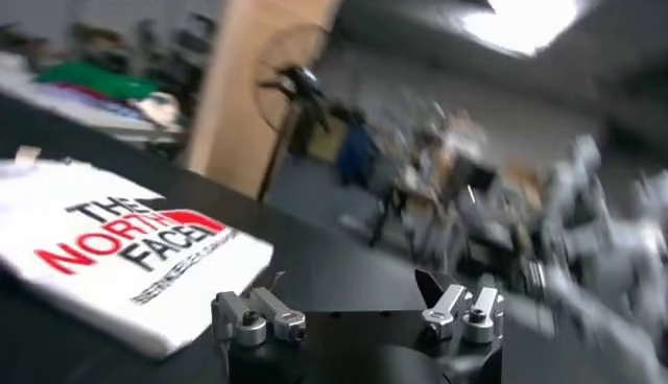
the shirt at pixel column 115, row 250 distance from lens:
324 millimeters.
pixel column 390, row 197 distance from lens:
2345 millimeters.
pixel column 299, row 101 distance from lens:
1465 millimeters.
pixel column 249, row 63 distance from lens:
1848 millimeters.
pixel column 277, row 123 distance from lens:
1828 millimeters.
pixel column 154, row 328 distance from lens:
255 millimeters.
